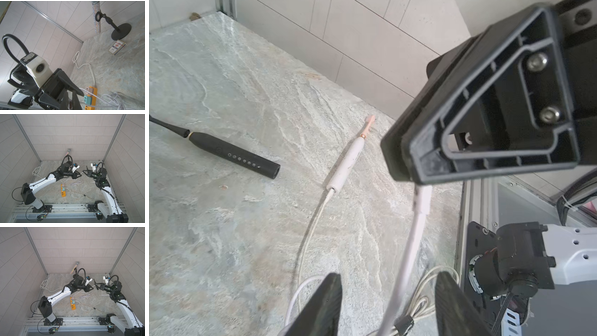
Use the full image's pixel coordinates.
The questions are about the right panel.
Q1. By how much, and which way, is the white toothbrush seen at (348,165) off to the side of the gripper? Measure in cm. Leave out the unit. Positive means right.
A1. -7.5

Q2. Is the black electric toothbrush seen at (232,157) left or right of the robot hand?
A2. left

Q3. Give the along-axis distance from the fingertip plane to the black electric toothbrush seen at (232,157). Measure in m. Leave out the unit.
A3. 0.252

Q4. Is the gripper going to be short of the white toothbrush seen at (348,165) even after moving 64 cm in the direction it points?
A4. no

